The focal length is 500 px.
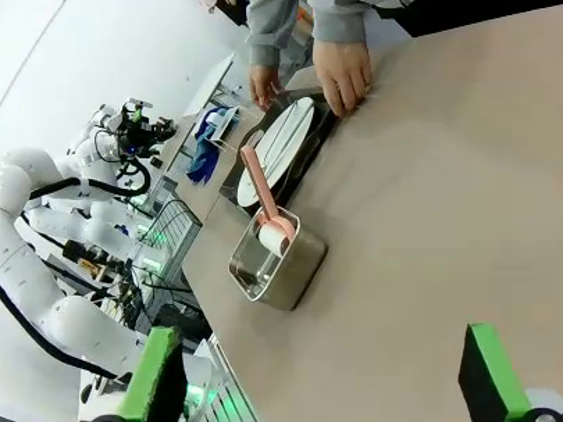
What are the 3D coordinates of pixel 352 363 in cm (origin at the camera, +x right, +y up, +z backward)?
(7.1, -15.7, -50.0)

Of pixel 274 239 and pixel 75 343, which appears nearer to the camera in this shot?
pixel 274 239

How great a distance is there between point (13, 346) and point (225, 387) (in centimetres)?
382.4

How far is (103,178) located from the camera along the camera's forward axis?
1.340 meters

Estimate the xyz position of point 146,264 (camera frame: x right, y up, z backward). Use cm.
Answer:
(-61.5, -24.2, -223.6)

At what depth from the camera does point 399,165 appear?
24.41 inches

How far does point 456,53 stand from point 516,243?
34.3 centimetres

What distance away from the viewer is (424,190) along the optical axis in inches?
21.50

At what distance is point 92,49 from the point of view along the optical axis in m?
4.223

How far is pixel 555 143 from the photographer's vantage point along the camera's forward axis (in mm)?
403

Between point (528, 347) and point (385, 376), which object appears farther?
point (385, 376)

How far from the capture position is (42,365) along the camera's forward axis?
4037 millimetres

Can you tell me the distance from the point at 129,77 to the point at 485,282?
14.710 feet

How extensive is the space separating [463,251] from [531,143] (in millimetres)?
123

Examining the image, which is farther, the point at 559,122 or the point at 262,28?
the point at 262,28

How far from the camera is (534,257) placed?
14.48 inches

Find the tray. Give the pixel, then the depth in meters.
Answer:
[303, 168], 0.875 meters

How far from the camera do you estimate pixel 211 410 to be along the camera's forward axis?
3.441 feet
